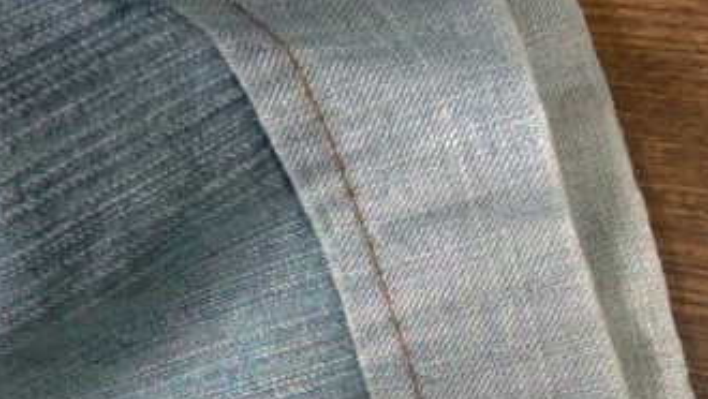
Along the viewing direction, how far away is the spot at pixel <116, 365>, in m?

The estimated depth of the spot at pixel <116, 365> from the camera is 0.107 m.

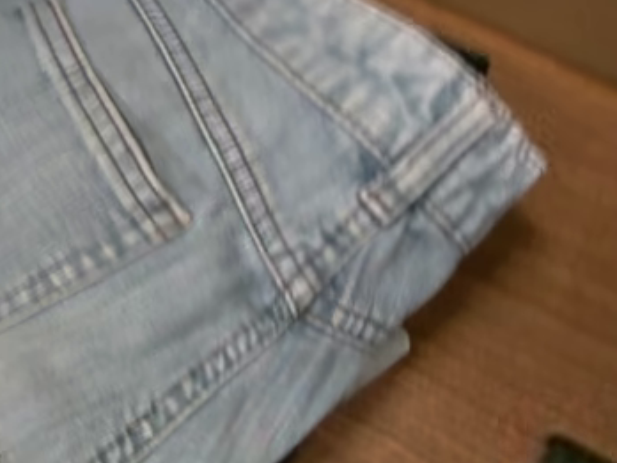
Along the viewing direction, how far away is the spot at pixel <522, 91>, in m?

The estimated depth of the spot at pixel <522, 91> from the camera is 0.268 m.

